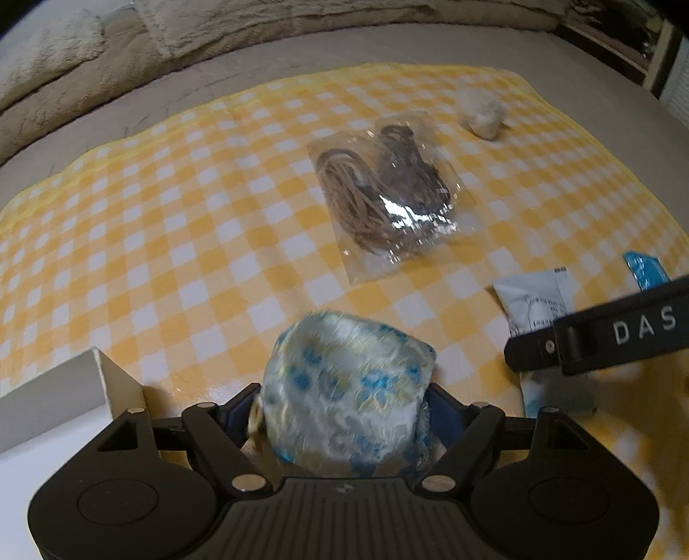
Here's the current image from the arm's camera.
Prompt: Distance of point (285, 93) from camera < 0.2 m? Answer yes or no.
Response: No

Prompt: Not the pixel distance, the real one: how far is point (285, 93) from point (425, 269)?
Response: About 29.1 cm

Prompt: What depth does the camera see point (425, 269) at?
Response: About 19.7 cm

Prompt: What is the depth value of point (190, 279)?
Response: About 19.7 cm

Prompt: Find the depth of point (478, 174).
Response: About 24.4 cm

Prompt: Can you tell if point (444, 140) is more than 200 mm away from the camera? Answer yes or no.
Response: Yes

